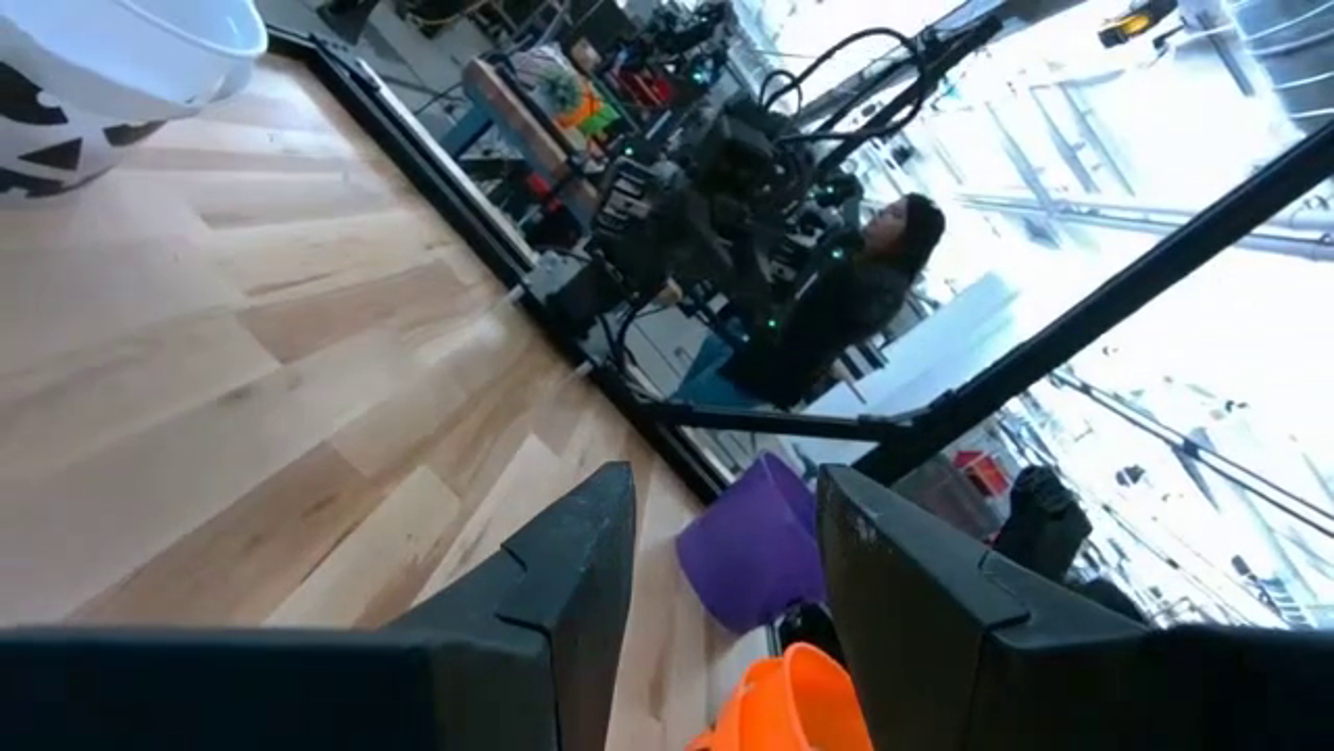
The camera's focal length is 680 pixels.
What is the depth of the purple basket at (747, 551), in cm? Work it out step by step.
Actual size ≈ 12.0 cm
Opposite edges: (713, 502), (808, 601)
Size in the image = √((808 - 713)² + (601 - 502)²) = 137 px
Depth = focal length · actual size / size in the image = 680 · 12.0 / 137 = 59.6 cm
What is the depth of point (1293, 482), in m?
3.85
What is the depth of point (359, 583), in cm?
30.9
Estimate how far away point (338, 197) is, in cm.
54.4
